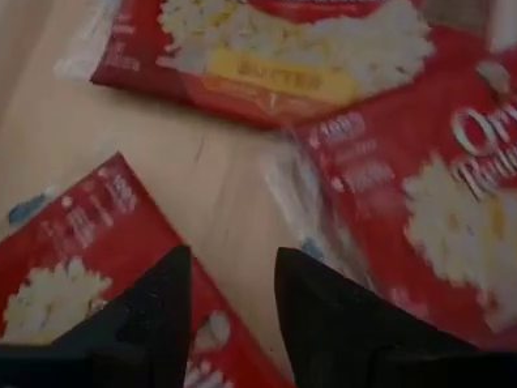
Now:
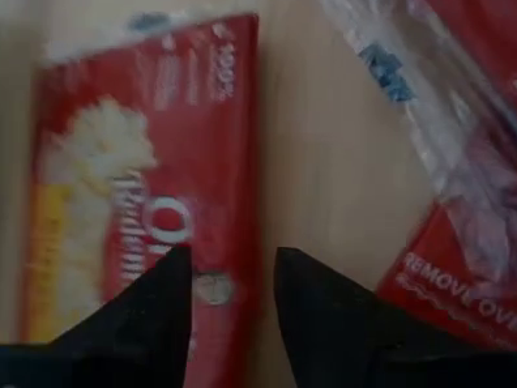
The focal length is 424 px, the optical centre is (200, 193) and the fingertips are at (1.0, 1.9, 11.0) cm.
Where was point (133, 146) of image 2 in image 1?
[83, 285]
